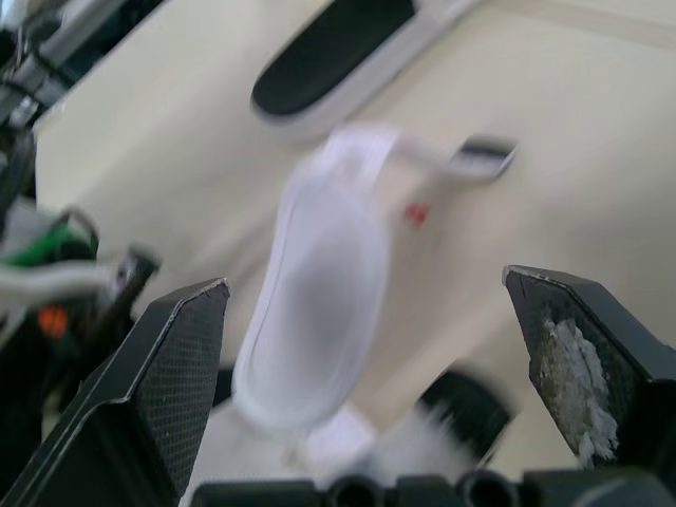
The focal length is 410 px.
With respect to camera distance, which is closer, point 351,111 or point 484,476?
point 484,476

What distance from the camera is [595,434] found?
6.7cm

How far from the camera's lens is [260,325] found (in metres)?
0.142

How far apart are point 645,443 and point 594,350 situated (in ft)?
0.048

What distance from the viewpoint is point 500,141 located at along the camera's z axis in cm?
18.8

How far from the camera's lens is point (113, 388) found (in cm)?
6.0

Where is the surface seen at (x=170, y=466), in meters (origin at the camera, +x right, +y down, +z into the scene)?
(-0.028, 0.034, 0.067)

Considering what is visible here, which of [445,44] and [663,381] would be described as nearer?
[663,381]

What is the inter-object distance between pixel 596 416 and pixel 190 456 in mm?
71

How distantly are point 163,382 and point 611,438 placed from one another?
72 mm

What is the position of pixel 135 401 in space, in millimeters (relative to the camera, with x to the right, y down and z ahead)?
(-29, 21, 59)

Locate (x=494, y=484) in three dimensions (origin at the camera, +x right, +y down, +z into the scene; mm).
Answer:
(22, 31, 57)

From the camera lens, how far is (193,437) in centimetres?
7.6

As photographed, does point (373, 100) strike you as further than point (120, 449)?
Yes

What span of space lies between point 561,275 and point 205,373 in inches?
3.00

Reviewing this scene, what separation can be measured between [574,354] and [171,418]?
71 millimetres

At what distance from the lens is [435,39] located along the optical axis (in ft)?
0.781

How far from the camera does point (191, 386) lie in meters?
0.077

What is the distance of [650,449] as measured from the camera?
0.060 metres

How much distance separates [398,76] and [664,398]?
0.224m

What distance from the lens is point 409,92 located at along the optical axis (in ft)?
0.760
